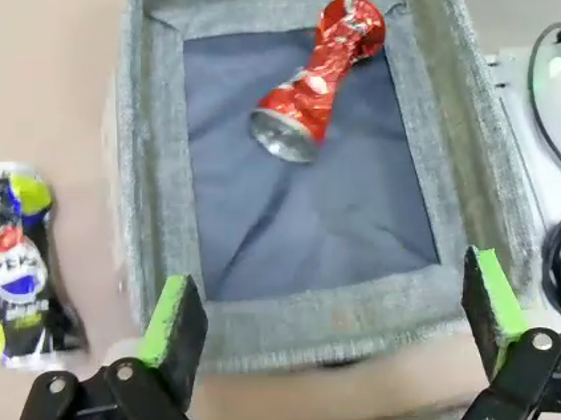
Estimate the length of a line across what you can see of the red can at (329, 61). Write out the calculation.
True span: about 13.6 cm
Edge pixels: (272, 154), (367, 1)
Apparent span = sqrt((367 - 272)^2 + (154 - 1)^2) = 180 px
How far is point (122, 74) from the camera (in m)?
0.267
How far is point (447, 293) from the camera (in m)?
0.304
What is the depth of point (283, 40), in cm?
37.3
